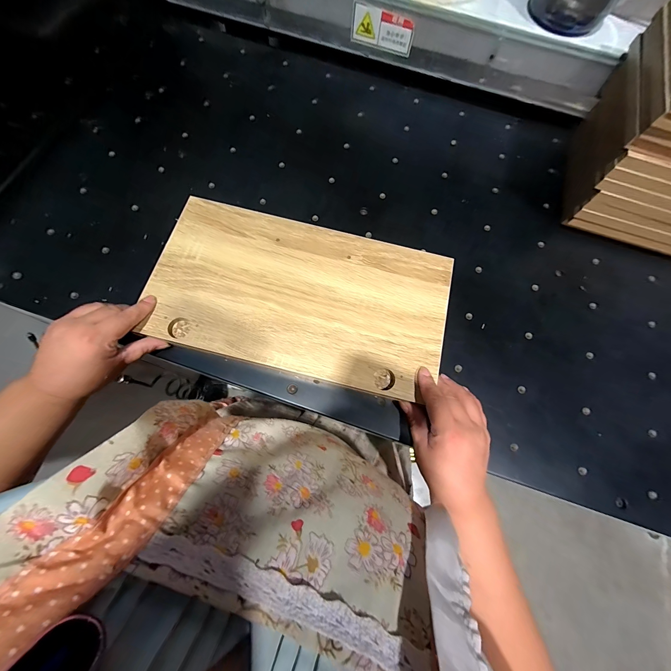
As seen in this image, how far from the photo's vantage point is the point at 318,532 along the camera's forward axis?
0.539ft

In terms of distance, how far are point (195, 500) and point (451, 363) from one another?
0.316 m

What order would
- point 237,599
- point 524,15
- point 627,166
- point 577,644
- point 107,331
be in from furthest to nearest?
1. point 577,644
2. point 524,15
3. point 627,166
4. point 107,331
5. point 237,599

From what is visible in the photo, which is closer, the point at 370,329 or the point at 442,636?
the point at 442,636

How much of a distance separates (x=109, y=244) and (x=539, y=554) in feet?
5.289

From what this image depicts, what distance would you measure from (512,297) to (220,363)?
405 millimetres

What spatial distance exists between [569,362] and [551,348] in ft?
0.087

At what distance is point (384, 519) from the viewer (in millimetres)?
184

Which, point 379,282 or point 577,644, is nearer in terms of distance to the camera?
point 379,282

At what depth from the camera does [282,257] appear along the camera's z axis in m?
0.377

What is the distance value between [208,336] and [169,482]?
0.201m

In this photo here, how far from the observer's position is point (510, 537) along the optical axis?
1.135 m

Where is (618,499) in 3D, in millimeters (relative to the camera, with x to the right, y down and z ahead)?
(328, 190, 339)

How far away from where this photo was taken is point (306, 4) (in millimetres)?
467

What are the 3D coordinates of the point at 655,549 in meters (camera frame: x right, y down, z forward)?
(1.210, 0.809, 1.108)

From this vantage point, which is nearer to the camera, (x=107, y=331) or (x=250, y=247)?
(x=107, y=331)

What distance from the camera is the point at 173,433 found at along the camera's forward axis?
0.587 ft

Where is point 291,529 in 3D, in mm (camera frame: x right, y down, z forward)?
(-24, 106, 161)

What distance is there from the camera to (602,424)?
1.184 ft

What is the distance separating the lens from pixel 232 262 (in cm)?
37.1

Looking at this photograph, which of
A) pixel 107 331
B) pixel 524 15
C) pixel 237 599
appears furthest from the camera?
pixel 524 15

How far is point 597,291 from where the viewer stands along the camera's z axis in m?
0.415

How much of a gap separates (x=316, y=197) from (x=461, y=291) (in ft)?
0.839
